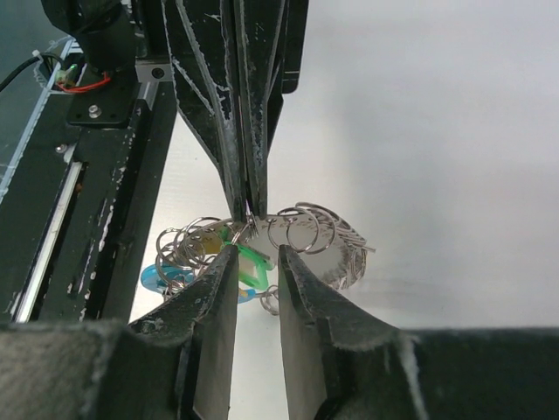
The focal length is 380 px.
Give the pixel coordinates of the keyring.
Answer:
(308,229)

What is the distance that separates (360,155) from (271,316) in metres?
0.180

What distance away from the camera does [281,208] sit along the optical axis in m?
0.354

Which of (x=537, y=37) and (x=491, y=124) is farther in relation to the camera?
(x=537, y=37)

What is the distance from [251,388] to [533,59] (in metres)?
0.450

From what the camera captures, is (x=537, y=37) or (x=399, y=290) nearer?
(x=399, y=290)

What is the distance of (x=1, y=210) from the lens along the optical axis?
35.8cm

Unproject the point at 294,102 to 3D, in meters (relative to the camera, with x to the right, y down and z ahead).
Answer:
(0.016, -0.117, 0.411)

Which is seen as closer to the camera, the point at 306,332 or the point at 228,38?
the point at 306,332

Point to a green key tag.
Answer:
(248, 265)

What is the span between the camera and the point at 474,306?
1.013 feet

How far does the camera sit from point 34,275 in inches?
12.96

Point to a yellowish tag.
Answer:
[212, 242]

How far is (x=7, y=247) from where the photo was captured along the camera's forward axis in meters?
0.340

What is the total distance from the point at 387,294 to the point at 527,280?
11.6 cm

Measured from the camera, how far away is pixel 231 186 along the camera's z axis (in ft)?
0.444

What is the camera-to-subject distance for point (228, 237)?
0.157 meters

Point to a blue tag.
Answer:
(158,278)

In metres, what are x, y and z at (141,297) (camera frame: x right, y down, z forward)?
(-0.121, 0.075, 0.320)

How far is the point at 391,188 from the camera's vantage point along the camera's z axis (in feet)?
1.182

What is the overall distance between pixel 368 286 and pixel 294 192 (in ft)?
0.360
